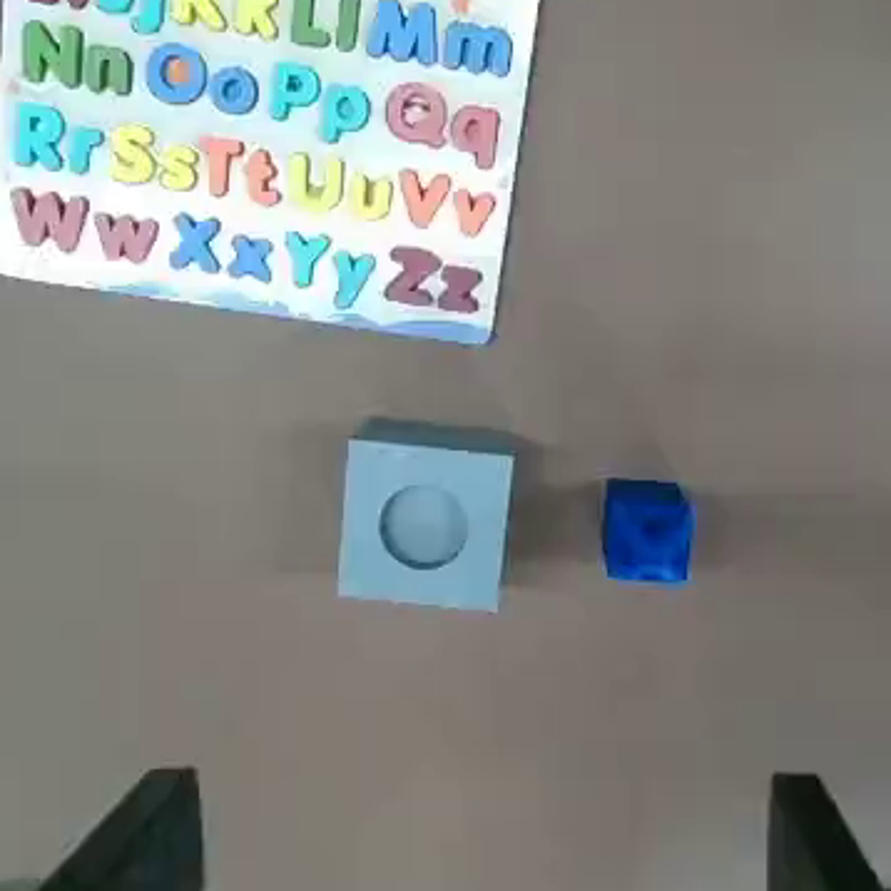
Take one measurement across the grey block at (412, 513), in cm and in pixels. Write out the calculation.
Real span ≈ 9.0 cm
Opposite edges: (343, 507), (507, 523)
Span in the image = √((507 − 343)² + (523 − 507)²) = 165 px
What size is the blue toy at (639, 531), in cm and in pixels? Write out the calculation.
Real span ≈ 5.5 cm
Opposite edges: (601, 531), (695, 531)
Span in the image = 695 − 601 = 94 px
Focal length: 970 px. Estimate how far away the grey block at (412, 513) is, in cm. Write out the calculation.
Depth = focal length × real span ÷ span in the image = 970 × 9.0 ÷ 165 = 52.9 cm
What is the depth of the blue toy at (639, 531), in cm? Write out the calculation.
Depth = focal length × real span ÷ span in the image = 970 × 5.5 ÷ 94 = 56.8 cm
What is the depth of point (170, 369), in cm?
58.8
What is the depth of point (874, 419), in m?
0.607
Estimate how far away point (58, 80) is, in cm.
55.0
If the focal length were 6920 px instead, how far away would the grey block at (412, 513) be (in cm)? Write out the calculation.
Depth = focal length × real span ÷ span in the image = 6920 × 9.0 ÷ 165 = 377.5 cm
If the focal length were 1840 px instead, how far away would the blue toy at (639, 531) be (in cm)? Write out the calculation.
Depth = focal length × real span ÷ span in the image = 1840 × 5.5 ÷ 94 = 107.7 cm
